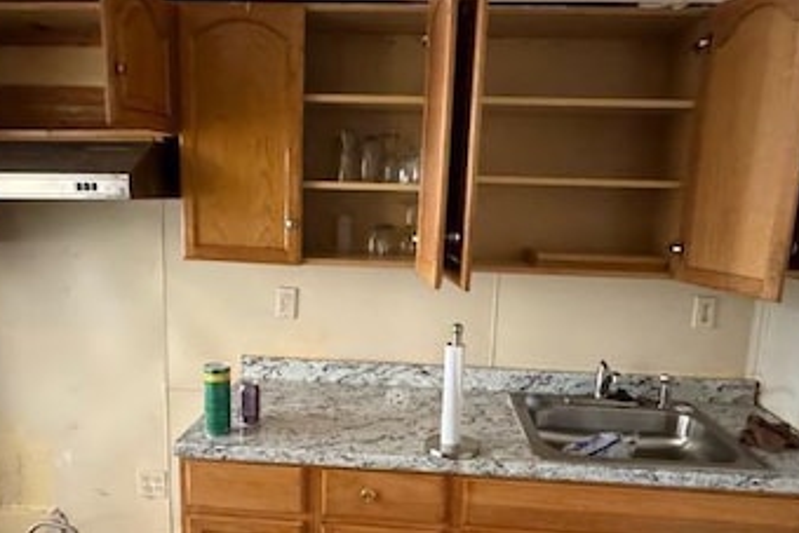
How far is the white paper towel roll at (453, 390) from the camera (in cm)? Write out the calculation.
Endpoints: (455, 341), (448, 453)
Actual size ≈ 30.3 cm
Size in the image = sqrt((455 - 448)^2 + (453 - 341)^2) = 112 px
Focal length ≈ 600 px
Depth = focal length * actual size / size in the image = 600 * 30.3 / 112 = 162.3 cm
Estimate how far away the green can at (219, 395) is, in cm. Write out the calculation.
Endpoints: (218, 362), (217, 436)
Actual size ≈ 21.5 cm
Size in the image = sqrt((218 - 217)^2 + (436 - 362)^2) = 74 px
Depth = focal length * actual size / size in the image = 600 * 21.5 / 74 = 174.3 cm
